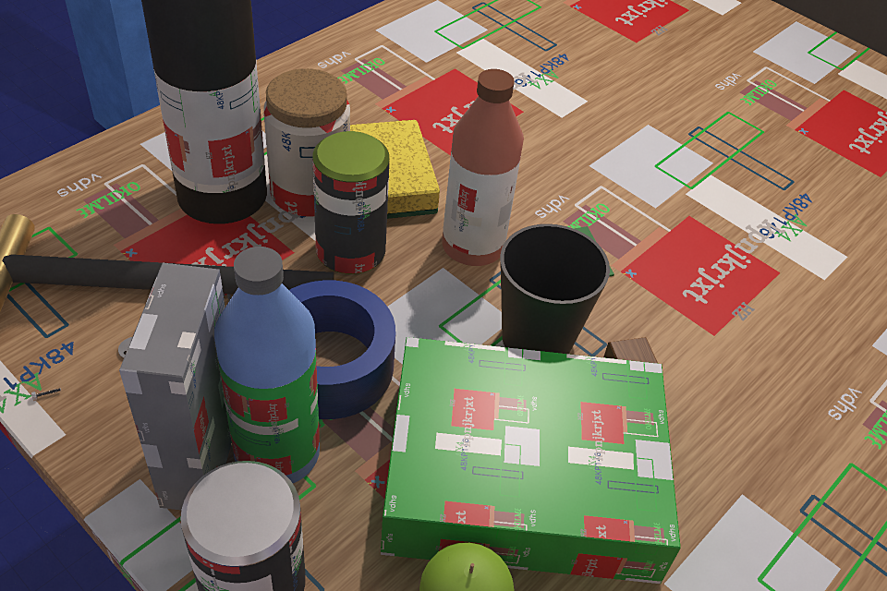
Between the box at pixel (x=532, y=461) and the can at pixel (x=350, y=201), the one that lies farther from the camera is the can.
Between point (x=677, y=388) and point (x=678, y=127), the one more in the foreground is point (x=677, y=388).
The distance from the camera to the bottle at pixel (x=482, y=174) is 81.8 cm.
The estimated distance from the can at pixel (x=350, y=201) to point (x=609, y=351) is 25.6 cm.
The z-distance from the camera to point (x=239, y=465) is 61.5 cm.
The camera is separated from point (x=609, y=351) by 81.0 cm.
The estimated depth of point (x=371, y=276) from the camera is 88.5 cm.
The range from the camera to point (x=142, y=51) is 198.4 cm.
